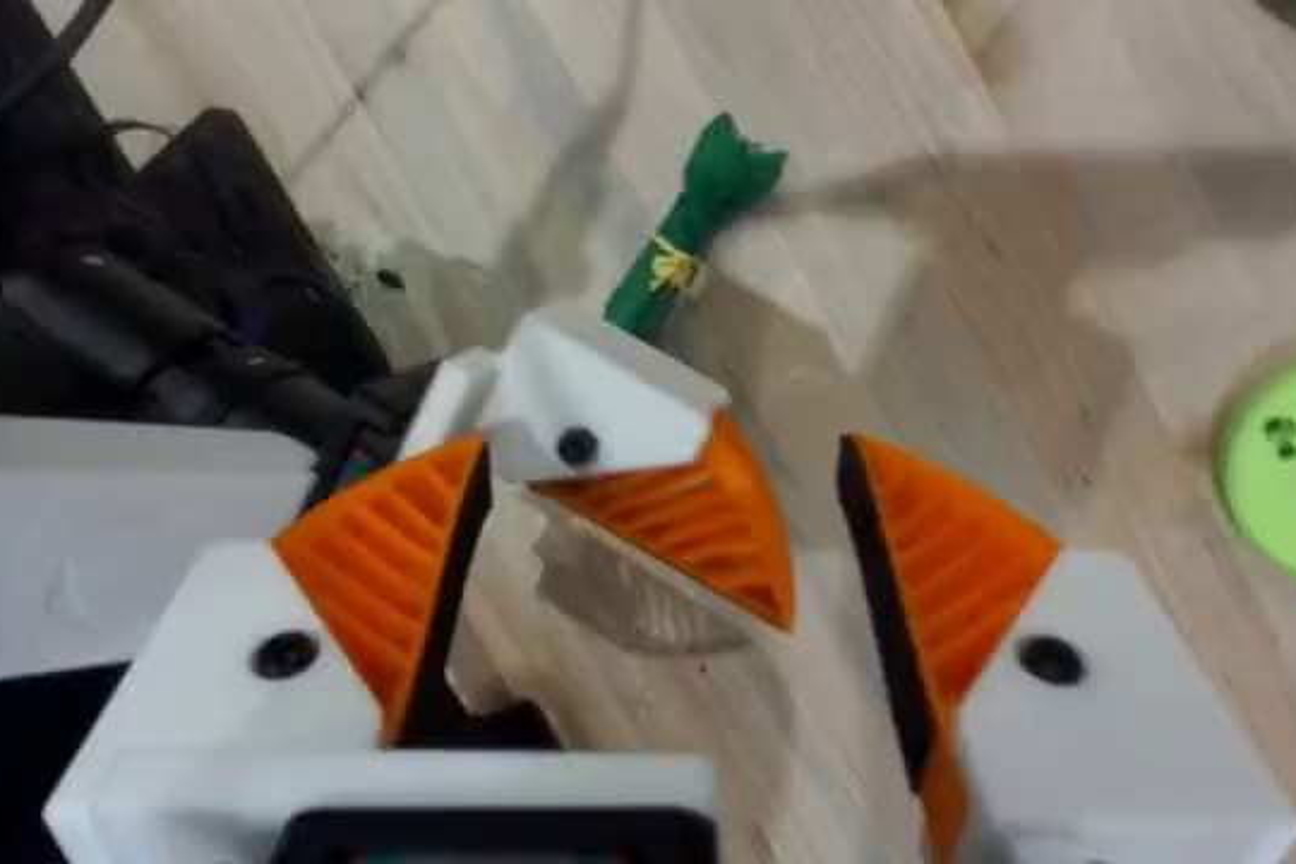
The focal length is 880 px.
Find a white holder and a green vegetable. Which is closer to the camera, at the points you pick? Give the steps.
White holder: pixel (584, 397), depth ≈ 20.2 cm
Green vegetable: pixel (685, 224), depth ≈ 35.0 cm
Compare the depths: 20.2 < 35.0
Answer: white holder
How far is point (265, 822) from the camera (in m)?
0.10
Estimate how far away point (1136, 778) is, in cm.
10.0
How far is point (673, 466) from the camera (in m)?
0.21
